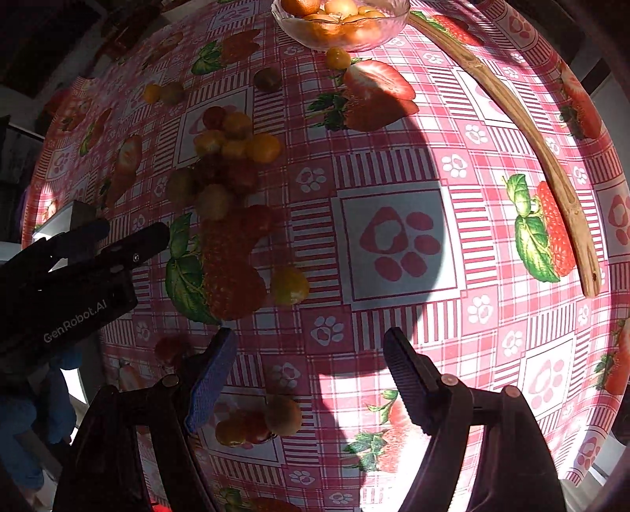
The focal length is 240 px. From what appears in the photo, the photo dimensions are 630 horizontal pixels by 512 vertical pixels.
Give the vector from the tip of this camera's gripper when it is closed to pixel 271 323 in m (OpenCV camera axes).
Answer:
(-0.024, -0.003, 0.015)

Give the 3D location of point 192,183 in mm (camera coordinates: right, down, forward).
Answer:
(-79, -58, 143)

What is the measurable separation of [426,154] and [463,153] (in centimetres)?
2.9

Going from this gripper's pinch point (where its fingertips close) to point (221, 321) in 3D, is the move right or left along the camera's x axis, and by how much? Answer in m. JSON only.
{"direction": "left", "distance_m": 0.059}

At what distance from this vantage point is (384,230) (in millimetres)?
135

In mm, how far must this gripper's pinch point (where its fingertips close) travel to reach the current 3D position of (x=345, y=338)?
21

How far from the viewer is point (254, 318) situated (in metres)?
0.15

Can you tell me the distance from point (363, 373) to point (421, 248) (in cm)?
8.1

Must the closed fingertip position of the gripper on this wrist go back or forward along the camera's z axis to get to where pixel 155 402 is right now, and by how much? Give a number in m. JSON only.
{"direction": "back", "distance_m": 0.071}

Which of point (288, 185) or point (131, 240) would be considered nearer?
point (131, 240)

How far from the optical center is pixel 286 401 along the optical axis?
0.13 meters

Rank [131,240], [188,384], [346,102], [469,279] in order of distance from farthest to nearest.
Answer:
[346,102]
[469,279]
[131,240]
[188,384]

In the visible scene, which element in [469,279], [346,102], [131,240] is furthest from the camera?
[346,102]

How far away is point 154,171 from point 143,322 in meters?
0.13

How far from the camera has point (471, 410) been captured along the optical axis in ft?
0.17

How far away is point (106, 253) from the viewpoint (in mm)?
81

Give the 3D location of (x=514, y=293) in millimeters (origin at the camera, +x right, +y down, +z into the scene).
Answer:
(132, 16, 115)

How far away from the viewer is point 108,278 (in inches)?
2.85

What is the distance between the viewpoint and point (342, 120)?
14.3 cm

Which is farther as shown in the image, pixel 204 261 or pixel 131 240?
pixel 204 261

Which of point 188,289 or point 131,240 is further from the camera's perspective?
point 188,289

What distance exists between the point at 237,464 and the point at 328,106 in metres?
0.28

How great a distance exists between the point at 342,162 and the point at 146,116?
0.759ft

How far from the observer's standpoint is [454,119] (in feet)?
0.42

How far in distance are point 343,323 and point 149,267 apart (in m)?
0.15

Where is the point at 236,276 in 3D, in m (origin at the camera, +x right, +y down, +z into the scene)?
(-0.046, 0.005, 0.150)

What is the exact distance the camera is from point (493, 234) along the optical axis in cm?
12.0
